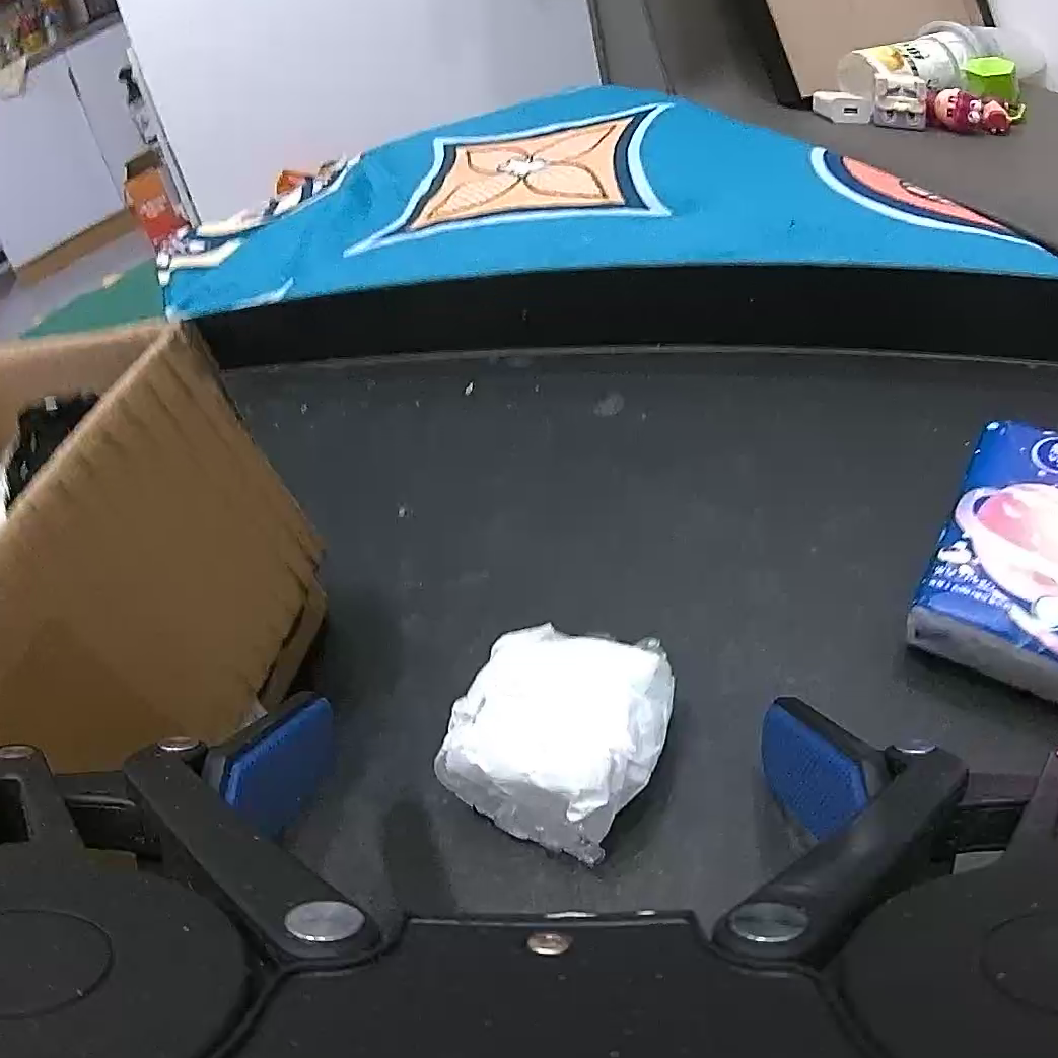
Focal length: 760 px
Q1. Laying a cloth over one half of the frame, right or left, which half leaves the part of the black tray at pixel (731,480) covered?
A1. right

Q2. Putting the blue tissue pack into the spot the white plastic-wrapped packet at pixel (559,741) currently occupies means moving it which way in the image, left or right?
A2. left

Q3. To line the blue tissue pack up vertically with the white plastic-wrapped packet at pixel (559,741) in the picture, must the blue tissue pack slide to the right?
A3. no

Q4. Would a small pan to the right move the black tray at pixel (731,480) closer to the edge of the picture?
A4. no

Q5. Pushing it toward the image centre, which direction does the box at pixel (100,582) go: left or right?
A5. right

